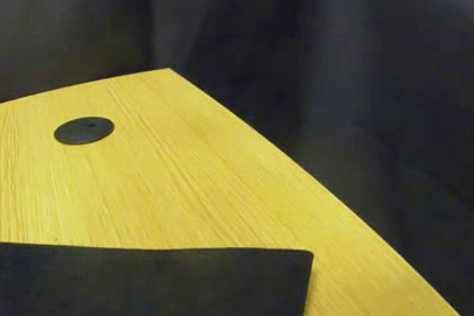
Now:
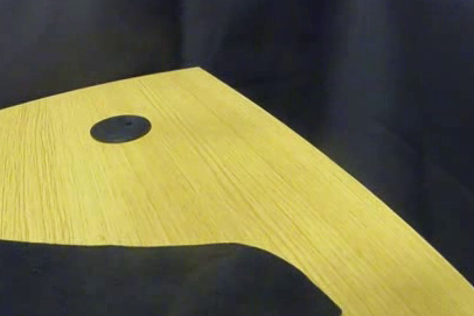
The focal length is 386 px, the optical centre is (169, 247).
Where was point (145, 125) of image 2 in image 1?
[108, 126]
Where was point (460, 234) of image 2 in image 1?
[434, 236]
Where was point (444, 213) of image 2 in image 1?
[417, 215]
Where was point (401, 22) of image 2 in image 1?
[375, 24]
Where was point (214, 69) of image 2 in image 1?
[184, 70]
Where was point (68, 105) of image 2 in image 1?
[35, 107]
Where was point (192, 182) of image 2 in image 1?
[148, 184]
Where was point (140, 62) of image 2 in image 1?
[110, 64]
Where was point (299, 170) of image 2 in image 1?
[257, 172]
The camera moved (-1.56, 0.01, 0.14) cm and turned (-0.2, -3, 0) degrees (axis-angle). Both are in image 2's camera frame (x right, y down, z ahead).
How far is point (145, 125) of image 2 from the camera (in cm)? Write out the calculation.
Same point in image 1: (108, 126)
Lens distortion: too large to triangulate
Depth ≈ 31.6 cm
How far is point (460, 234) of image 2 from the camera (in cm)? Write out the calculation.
Same point in image 1: (434, 236)
Lens distortion: too large to triangulate
Depth ≈ 51.2 cm
